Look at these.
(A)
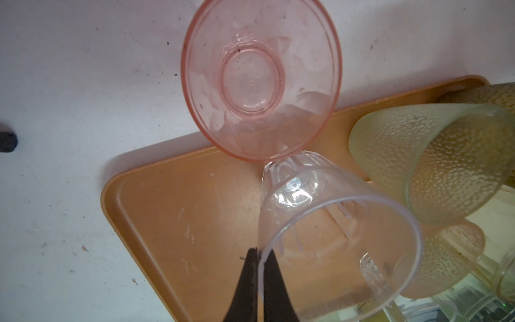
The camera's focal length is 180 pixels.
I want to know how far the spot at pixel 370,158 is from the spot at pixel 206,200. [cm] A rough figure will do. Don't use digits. Fifteen centimetres
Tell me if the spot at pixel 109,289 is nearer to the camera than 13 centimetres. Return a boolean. False
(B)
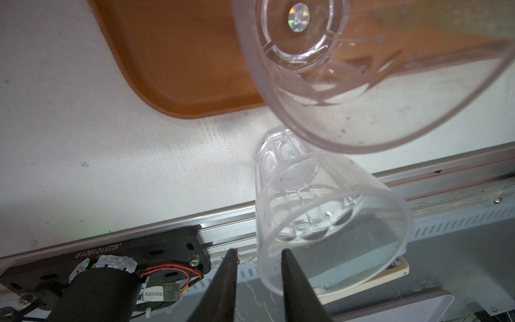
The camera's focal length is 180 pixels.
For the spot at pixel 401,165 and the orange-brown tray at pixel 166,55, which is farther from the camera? The spot at pixel 401,165
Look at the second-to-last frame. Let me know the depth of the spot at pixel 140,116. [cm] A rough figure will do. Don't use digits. Fifteen centimetres
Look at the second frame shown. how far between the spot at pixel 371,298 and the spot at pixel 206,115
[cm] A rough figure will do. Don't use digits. Forty-two centimetres
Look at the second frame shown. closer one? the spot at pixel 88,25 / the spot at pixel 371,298 The spot at pixel 88,25
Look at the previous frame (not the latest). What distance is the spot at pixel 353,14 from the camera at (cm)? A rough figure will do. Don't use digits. Fourteen centimetres
